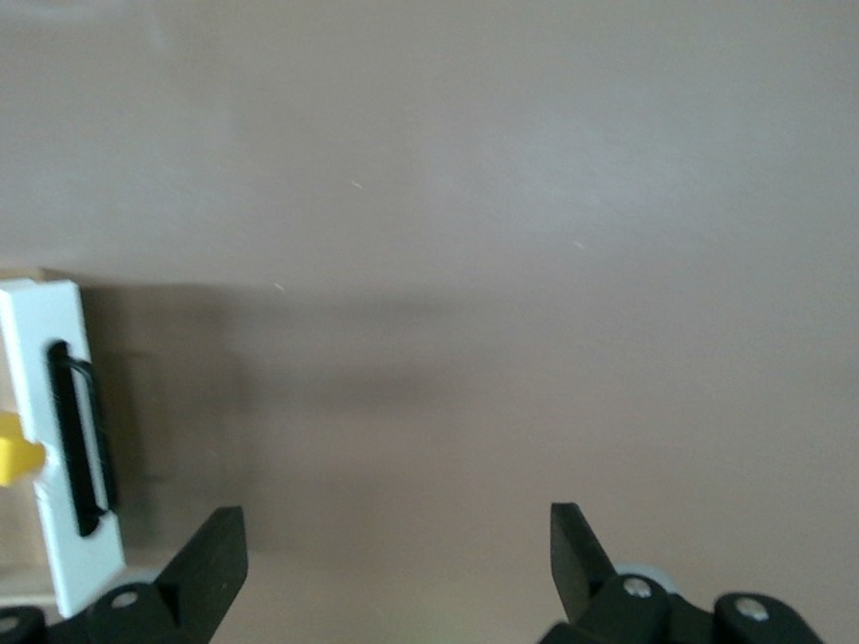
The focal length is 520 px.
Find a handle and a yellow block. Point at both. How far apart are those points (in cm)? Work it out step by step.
Handle: pixel (61, 362), depth ≈ 48.6 cm
Yellow block: pixel (22, 456), depth ≈ 48.2 cm
Gap in the image plane ≈ 9.4 cm
Depth gap = 48.6 - 48.2 = 0.4 cm
Distance = √(gap in the image plane² + depth gap²) = √(9.4² + 0.4²) = 9.4 cm
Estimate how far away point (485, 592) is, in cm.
65.6
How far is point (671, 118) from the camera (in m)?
0.533
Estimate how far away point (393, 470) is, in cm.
64.0
